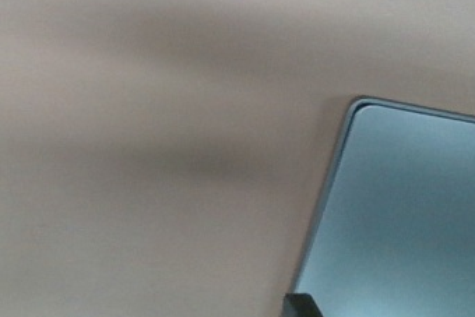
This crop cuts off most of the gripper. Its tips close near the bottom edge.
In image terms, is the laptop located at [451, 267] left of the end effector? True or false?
False.
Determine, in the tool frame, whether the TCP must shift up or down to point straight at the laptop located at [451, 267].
Down.
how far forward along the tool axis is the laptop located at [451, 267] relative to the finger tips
19.2 cm.
